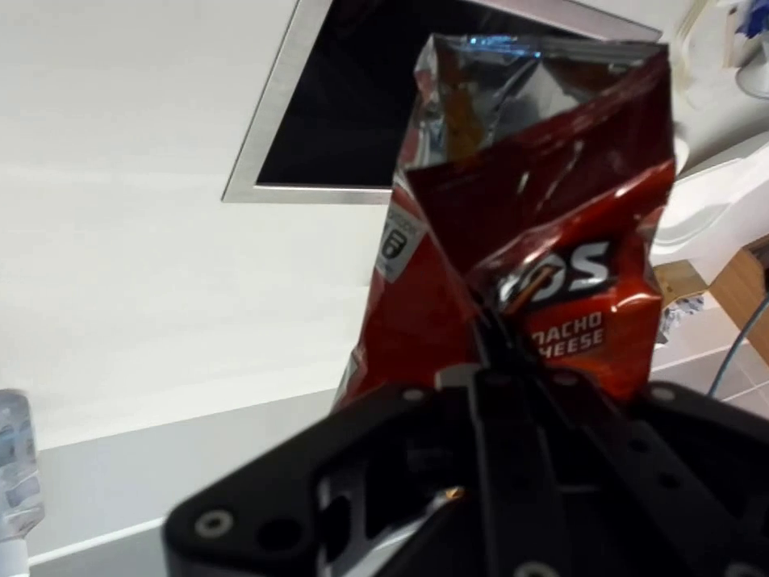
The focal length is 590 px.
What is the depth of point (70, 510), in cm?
57.6
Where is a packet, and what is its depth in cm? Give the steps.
Location: (431, 314)
Edges: (387, 215), (652, 241)
Span in pixels = √((652 − 387)² + (241 − 215)²) = 266 px
True span ≈ 6.8 cm
Distance = focal length × true span / span in pixels = 590 × 6.8 / 266 = 15.1 cm
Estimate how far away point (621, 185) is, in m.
0.143
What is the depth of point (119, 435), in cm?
63.5
